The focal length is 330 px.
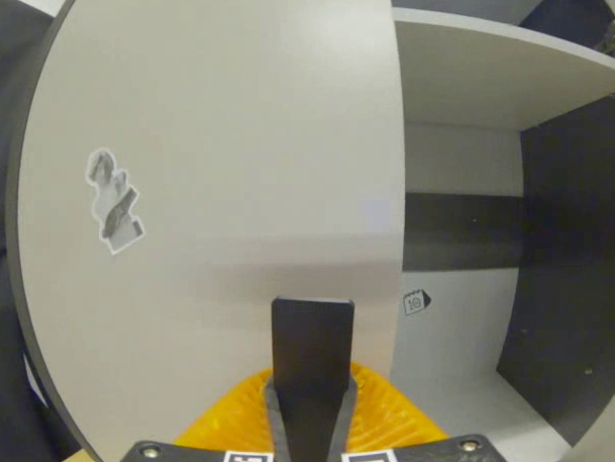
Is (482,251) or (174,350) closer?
(174,350)

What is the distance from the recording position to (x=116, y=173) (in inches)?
5.85

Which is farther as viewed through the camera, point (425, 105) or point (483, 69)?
point (425, 105)

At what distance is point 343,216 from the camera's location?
141mm

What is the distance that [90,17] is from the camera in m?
0.142

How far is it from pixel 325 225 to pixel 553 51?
0.224 metres

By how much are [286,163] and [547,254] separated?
37.9 cm

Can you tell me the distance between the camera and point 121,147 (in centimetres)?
14.7

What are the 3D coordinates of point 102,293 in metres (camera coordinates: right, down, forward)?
(-0.117, 0.042, 0.155)

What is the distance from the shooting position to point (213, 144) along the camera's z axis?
144mm

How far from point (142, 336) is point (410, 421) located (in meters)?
0.143

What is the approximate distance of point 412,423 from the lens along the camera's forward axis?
82 mm

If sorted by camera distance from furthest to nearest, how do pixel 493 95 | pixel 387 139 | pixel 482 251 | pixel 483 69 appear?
pixel 482 251, pixel 493 95, pixel 483 69, pixel 387 139

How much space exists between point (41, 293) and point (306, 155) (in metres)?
0.202

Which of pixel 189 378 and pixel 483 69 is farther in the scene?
pixel 483 69

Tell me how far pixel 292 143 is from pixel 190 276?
8.7 centimetres

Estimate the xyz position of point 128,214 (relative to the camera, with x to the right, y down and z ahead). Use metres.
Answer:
(-0.093, -0.008, 0.150)

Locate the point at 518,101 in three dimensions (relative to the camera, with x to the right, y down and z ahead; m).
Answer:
(0.226, -0.152, 0.263)

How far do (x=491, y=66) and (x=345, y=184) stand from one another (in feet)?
0.625

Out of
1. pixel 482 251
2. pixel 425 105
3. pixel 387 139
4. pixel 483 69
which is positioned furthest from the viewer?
pixel 482 251

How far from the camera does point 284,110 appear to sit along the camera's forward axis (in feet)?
0.459

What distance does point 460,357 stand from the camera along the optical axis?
1.412ft

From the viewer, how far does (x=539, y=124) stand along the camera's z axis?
0.324 meters
